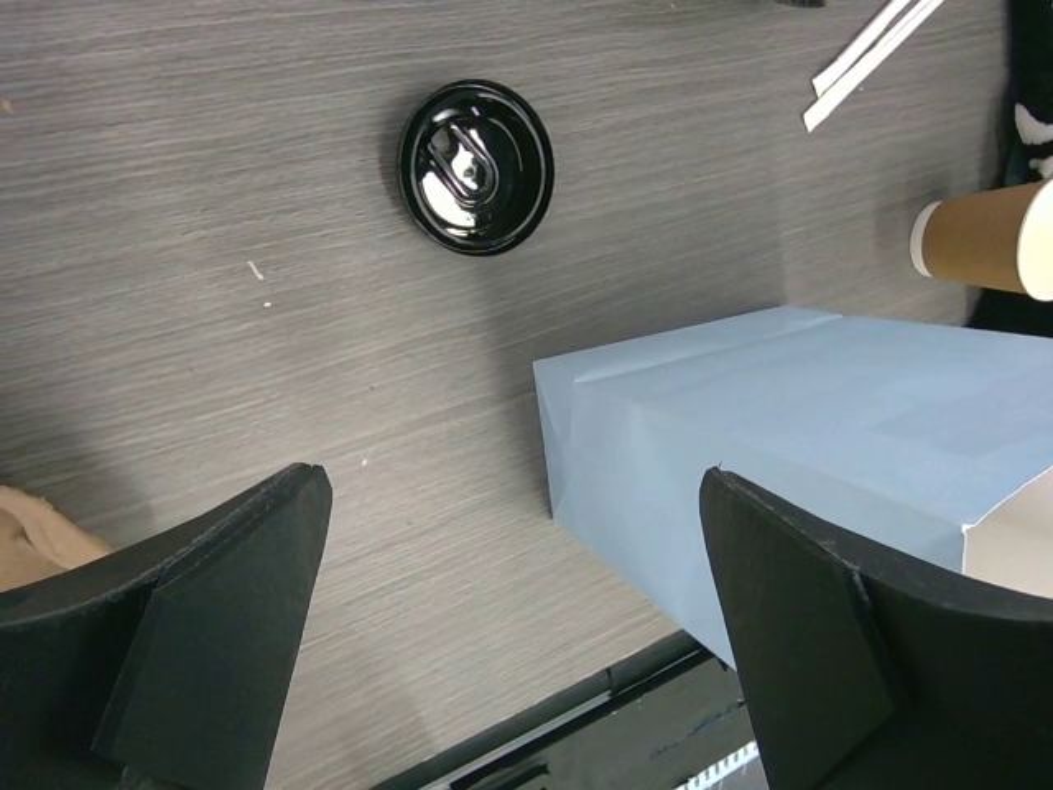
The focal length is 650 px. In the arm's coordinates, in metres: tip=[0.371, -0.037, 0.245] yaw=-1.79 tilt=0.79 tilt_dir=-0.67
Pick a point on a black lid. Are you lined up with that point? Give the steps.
Black lid: pixel (477, 168)
Going straight down, the gripper lands at: (348, 360)
Gap right in the image ≈ 0.072 m
Gap up in the image ≈ 0.104 m
Image right, in the arm's axes = (cos(yaw), sin(yaw)) = (cos(-1.79), sin(-1.79)) = (-0.217, -0.976)
Image up, in the arm's axes = (-sin(yaw), cos(yaw)) = (0.976, -0.217)
Move = gap right × image right + gap up × image up = 0.072 × (-0.217, -0.976) + 0.104 × (0.976, -0.217) = (0.086, -0.093) m
New position = tip + move = (0.371, -0.037) + (0.086, -0.093) = (0.457, -0.130) m
Distance to move = √(0.086² + (-0.093)²) = 0.127 m
Lined up (within 0.02 m)? 0.127 ≥ 0.02, so no
